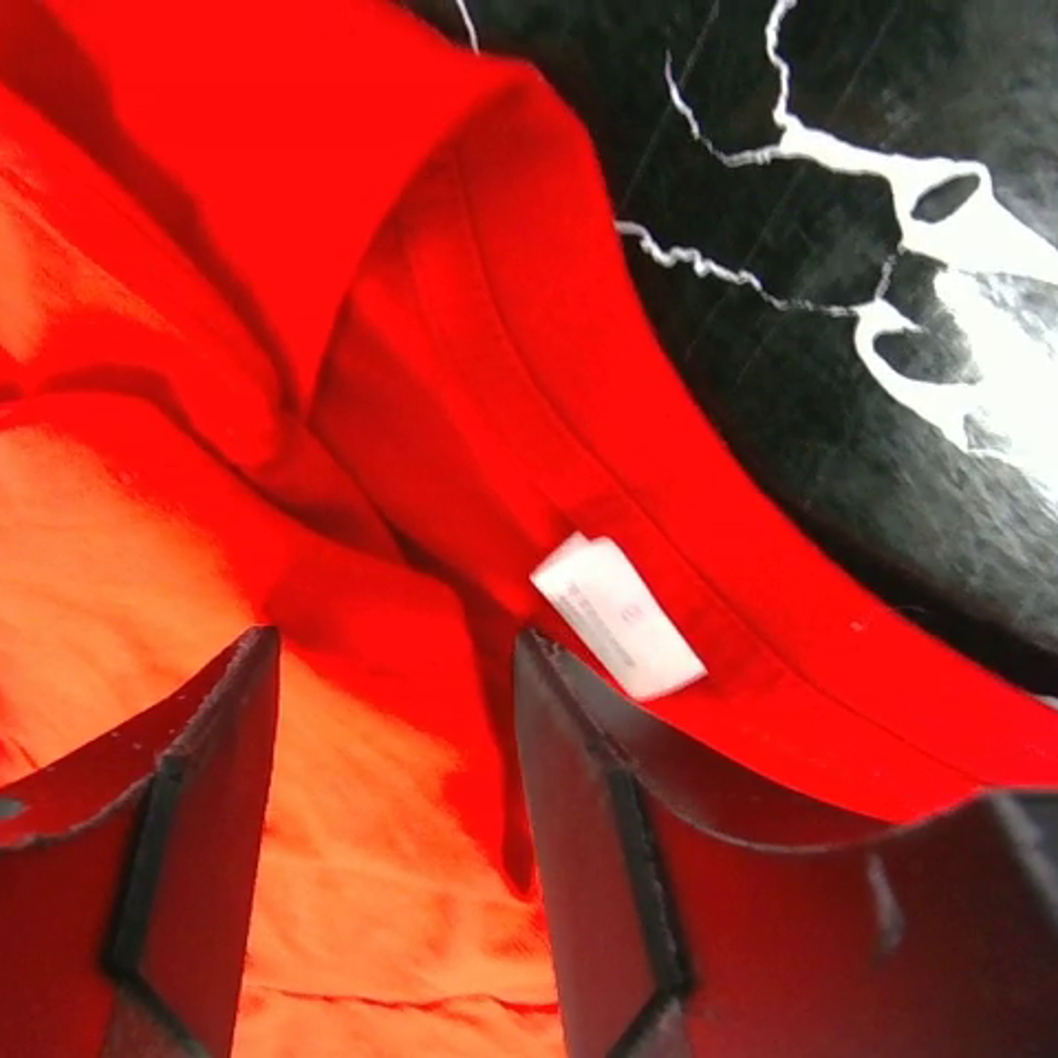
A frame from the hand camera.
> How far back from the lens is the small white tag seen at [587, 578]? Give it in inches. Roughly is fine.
5 inches.
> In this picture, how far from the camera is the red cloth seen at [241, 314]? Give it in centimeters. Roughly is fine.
The depth is 14 centimeters.
